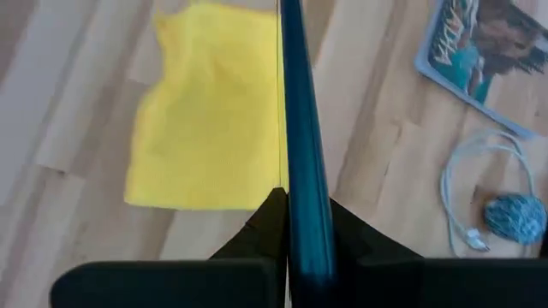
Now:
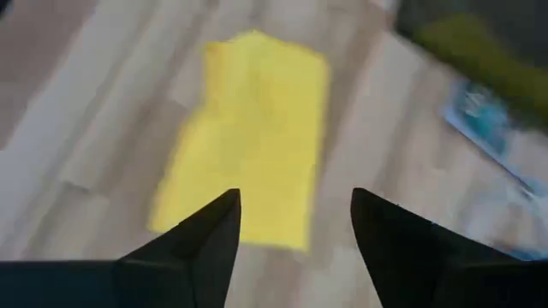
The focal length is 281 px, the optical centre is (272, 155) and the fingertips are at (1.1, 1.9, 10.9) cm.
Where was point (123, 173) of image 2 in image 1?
[95, 152]
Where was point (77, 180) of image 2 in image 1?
[53, 164]
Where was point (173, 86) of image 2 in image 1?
[131, 65]
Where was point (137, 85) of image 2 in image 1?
[96, 68]
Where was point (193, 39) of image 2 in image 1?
[142, 15]
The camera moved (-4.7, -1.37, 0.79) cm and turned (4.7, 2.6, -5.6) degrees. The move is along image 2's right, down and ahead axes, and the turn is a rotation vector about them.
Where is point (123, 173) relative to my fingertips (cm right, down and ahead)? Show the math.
Match in image 1: (95, 152)
Lens distortion: small
Without the rotation = (95, 152) rotated by (-4.7, -2.6, 5.6) degrees = (77, 157)
Disparity in x = 77 - 123 = -46 px
Pixels from centre = 77 - 272 = -195 px
Depth = (focal length × move right - pixels from centre × move ahead) / disparity = (281 × (-4.7) - (-195) × 0.79) / (-46) = (-1320.7 - (-154.05)) / (-46) = -1166.65 / (-46) = 25.4 cm
Right of the camera = (x - centre x) × depth / focal length = (123 - 272) × 25.4 / 281 = -13.5 cm
Down from the camera = (y - centre y) × depth / focal length = (173 - 155) × 25.4 / 281 = 1.6 cm
Offset = (right, down, depth) - fingertips = (-13.5, 1.6, 25.4) - (1.1, 1.9, 10.9) = (-14.6, -0.3, 14.5) cm
If I closed now, would that point be between the fingertips? no
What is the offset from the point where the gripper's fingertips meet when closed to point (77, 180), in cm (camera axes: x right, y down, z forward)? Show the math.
Match in image 1: (53, 164)
Lens distortion: small
Without the rotation = (53, 164) rotated by (-4.7, -2.6, 5.6) degrees = (30, 165)
Disparity in x = 30 - 77 = -47 px
Pixels from centre = 30 - 272 = -242 px
Depth = (focal length × move right - pixels from centre × move ahead) / disparity = (281 × (-4.7) - (-242) × 0.79) / (-47) = (-1320.7 - (-191.18)) / (-47) = -1129.52 / (-47) = 24.0 cm
Right of the camera ≈ -16.9 cm
Down from the camera ≈ 2.2 cm
Offset = (right, down, depth) - fingertips = (-16.9, 2.2, 24.0) - (1.1, 1.9, 10.9) = (-18.0, 0.3, 13.1) cm
If I closed now, would that point be between the fingertips? no
